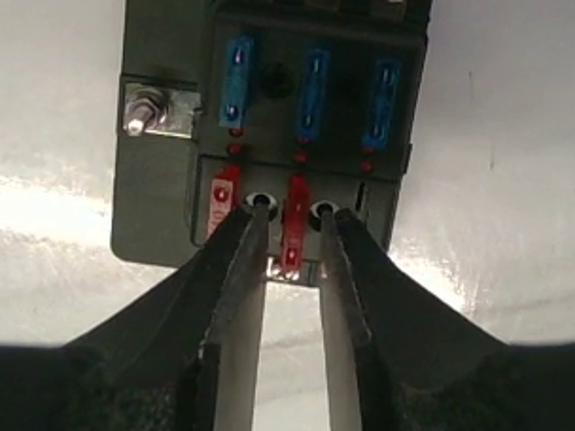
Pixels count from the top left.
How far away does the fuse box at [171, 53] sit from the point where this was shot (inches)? 6.9
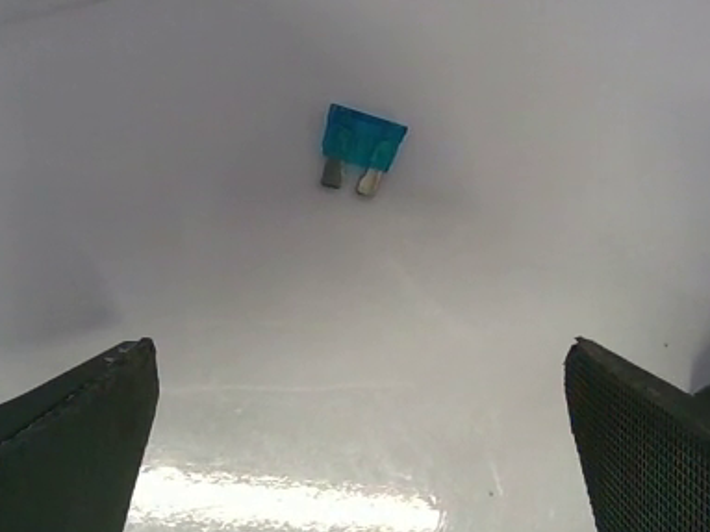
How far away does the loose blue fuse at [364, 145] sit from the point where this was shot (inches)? 6.7
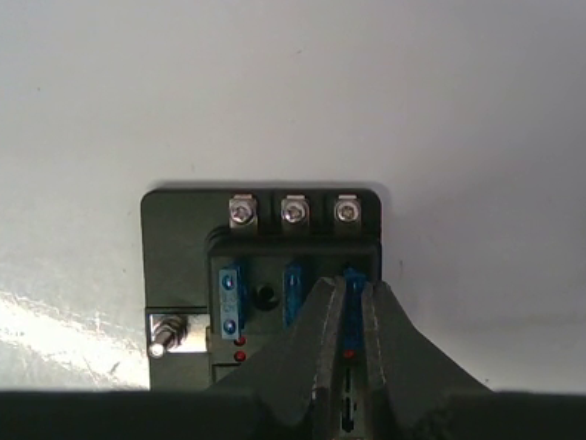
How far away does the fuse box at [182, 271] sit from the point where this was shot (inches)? 7.0
